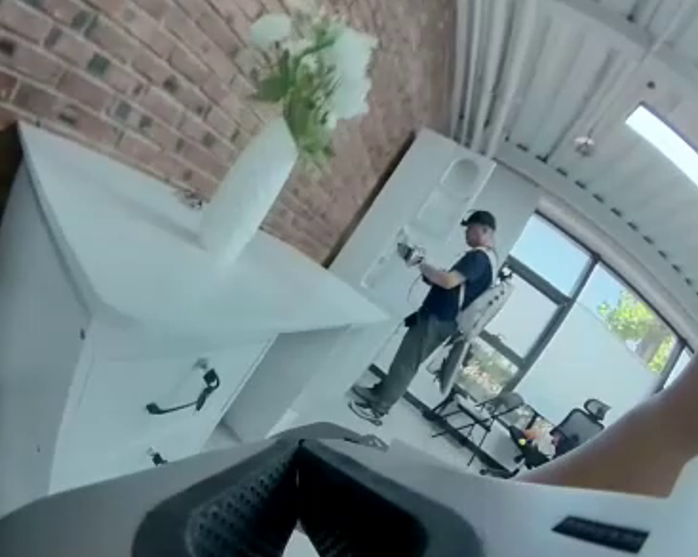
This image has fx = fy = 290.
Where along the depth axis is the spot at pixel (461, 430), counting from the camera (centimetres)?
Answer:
266 cm.
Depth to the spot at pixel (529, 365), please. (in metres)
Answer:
2.92 m.
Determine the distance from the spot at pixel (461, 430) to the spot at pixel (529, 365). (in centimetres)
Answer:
105 cm.
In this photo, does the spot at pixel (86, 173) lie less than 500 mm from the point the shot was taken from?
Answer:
Yes.
